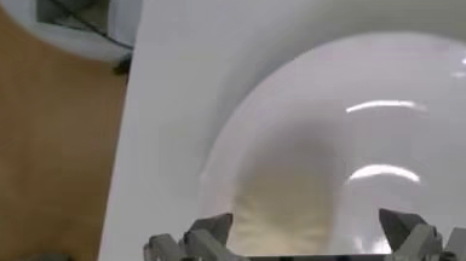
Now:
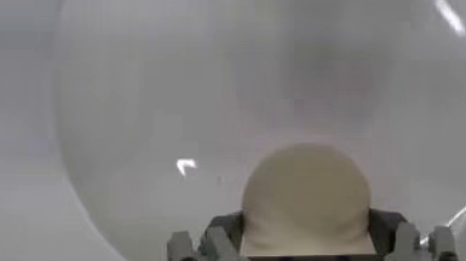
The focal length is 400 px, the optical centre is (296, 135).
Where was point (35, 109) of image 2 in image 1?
[178, 205]
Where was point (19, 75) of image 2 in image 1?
[172, 176]
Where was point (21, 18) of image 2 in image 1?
[181, 133]
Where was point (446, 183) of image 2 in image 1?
out of view
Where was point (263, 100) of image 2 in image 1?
[362, 228]
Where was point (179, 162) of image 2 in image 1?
out of view
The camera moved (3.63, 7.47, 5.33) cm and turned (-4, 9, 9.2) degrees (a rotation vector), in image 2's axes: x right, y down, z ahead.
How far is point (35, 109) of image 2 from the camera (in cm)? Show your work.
Same point in image 1: (178, 205)
Lens distortion: small
With the camera's turn undone = (178, 205) rotated by (4, -9, -9.2) degrees = (119, 204)
Shift in y = 204 - 109 = 95 px
Pixels from centre = 204 - 135 = 69 px
Depth = (focal length * move down - pixels from centre * move ahead) / shift = (400 * 7.47 - 69 * 5.33) / 95 = (2988 - 367.77) / 95 = 2620.23 / 95 = 27.6 cm
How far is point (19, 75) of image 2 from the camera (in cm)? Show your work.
Same point in image 1: (172, 176)
Lens distortion: small
With the camera's turn undone = (172, 176) rotated by (4, -9, -9.2) degrees = (107, 175)
Shift in y = 175 - 75 = 100 px
Pixels from centre = 175 - 135 = 40 px
Depth = (focal length * move down - pixels from centre * move ahead) / shift = (400 * 7.47 - 40 * 5.33) / 100 = (2988 - 213.2) / 100 = 2774.8 / 100 = 27.7 cm
